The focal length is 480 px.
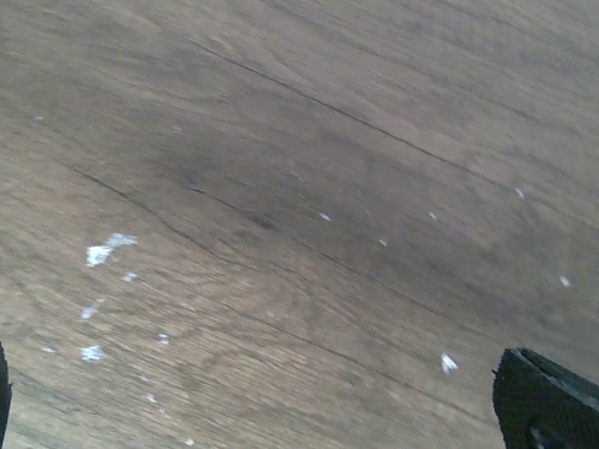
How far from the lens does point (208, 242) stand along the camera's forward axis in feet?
0.74

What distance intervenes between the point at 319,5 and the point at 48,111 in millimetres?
158

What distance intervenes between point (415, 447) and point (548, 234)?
139 millimetres

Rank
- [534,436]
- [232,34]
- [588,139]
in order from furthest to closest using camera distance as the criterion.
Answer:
[588,139], [232,34], [534,436]

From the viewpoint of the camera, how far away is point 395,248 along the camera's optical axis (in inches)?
9.95

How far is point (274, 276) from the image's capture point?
232 mm

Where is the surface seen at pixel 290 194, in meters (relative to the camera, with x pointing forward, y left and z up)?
(0.242, 0.005, 0.015)

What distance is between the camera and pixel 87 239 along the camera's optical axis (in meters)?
0.21

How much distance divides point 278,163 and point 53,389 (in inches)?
5.72

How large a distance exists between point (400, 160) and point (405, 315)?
0.271 ft

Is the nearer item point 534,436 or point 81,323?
point 534,436

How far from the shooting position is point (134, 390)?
0.20 metres

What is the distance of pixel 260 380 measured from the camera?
0.22 metres

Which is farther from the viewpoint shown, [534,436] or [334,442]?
[334,442]

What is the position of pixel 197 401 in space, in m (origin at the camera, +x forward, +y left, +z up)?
(0.212, 0.046, -0.078)

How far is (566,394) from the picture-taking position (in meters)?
0.07

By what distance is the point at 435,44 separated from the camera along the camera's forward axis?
28.6 cm

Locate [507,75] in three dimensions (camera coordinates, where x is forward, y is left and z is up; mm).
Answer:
(296, -126, 91)

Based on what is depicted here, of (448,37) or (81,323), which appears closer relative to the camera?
(81,323)

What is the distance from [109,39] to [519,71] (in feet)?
0.79

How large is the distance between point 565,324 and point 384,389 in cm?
11.1

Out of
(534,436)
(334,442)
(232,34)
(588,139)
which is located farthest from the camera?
(588,139)

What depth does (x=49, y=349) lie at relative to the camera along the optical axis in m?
0.20
